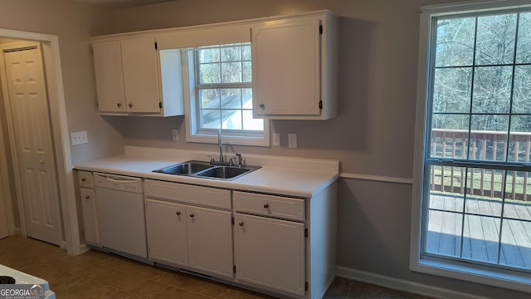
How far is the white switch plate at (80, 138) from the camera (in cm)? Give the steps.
Endpoints: (70, 139), (87, 136)
Physical span ≈ 16.3 cm
Span in pixels = √((87 − 70)² + (139 − 136)²) = 17 px
Focal length ≈ 370 px
Distance from the camera = focal length × physical span ÷ span in pixels = 370 × 16.3 ÷ 17 = 354.8 cm
